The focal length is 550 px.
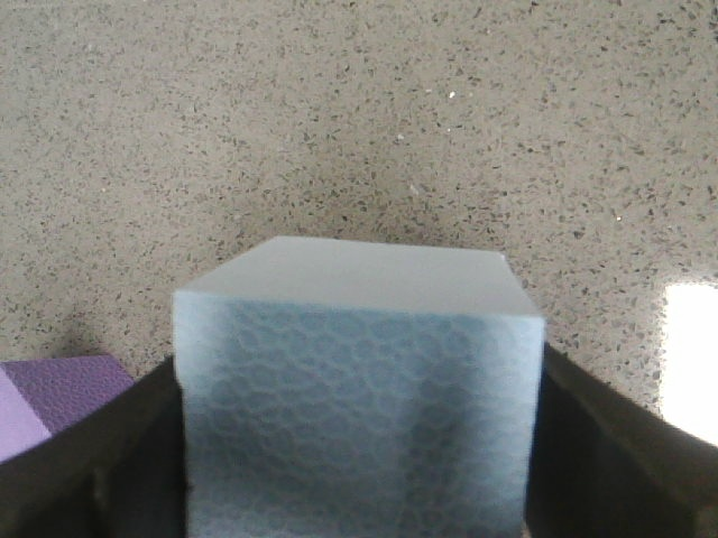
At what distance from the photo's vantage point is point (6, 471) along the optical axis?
0.219ft

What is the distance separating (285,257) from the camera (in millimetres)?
115

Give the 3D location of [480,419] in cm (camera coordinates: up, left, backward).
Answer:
(-2.7, -1.9, -8.5)

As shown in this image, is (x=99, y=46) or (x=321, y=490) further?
(x=99, y=46)

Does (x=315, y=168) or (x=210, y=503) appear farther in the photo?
(x=315, y=168)

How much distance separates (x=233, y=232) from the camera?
0.822ft

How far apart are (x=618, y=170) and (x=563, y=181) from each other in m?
0.02

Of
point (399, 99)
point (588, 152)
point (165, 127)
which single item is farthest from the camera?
point (165, 127)

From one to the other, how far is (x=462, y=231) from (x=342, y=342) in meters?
0.15

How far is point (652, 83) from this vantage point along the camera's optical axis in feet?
0.70

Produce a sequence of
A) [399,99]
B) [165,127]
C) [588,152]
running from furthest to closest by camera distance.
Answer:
[165,127], [399,99], [588,152]

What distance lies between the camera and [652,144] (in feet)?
0.69

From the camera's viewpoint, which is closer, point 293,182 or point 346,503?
point 346,503

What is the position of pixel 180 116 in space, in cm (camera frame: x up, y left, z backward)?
(6.2, 8.8, -26.9)

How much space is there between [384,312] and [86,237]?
0.23m

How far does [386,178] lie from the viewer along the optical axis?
0.772ft

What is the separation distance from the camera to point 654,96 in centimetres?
21.2

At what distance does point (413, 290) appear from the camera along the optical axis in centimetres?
9.4

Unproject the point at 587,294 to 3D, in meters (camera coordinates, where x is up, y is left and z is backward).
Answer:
(-0.019, -0.085, -0.207)

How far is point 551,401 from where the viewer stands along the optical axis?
9.3 cm

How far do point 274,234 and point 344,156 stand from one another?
0.05 metres

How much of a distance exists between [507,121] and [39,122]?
239mm

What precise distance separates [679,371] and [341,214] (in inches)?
5.51
